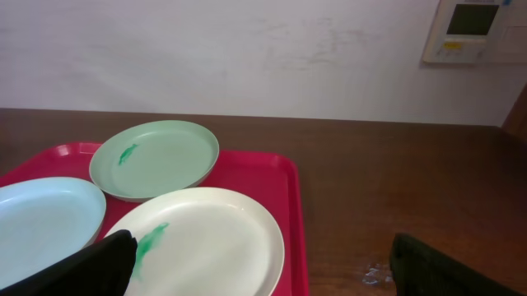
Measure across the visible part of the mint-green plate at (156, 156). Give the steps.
Real span ≈ 19.5 cm
Edges: (92, 179), (216, 139)
Span in the image = sqrt((216 - 92)^2 + (179 - 139)^2) = 130 px
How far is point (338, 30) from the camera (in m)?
0.559
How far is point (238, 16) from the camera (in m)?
0.541
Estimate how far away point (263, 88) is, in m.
0.619
